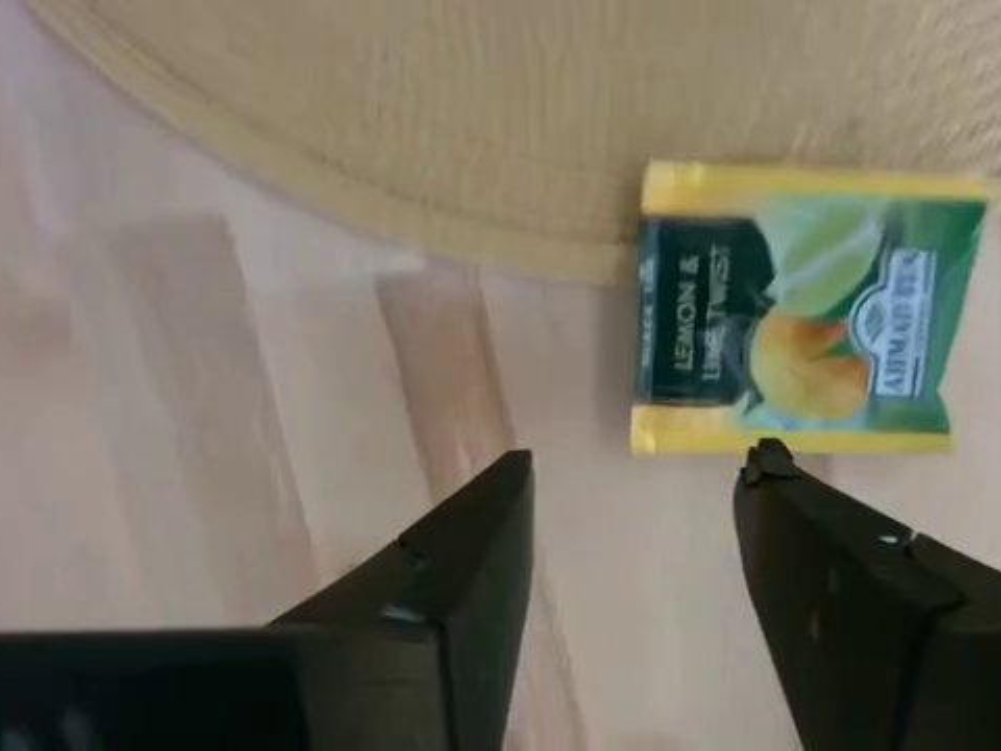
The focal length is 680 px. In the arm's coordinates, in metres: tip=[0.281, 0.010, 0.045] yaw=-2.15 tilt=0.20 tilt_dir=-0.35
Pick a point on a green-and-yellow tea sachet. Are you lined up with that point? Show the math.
Green-and-yellow tea sachet: pixel (806, 263)
Going straight down, the gripper lands at: (637, 418)
Gap right in the image ≈ 0.036 m
Gap up in the image ≈ 0.036 m
Image right, in the arm's axes = (cos(yaw), sin(yaw)) = (cos(-2.15), sin(-2.15)) = (-0.547, -0.837)
Image up, in the arm's axes = (-sin(yaw), cos(yaw)) = (0.837, -0.547)
Move = gap right × image right + gap up × image up = 0.036 × (-0.547, -0.837) + 0.036 × (0.837, -0.547) = (0.010, -0.050) m
Target = tip + move = (0.281, 0.010) + (0.010, -0.050) = (0.291, -0.040) m
Length of the move = √(0.010² + (-0.050)²) = 0.051 m
Lined up (within 0.02 m)? 0.051 ≥ 0.02, so no
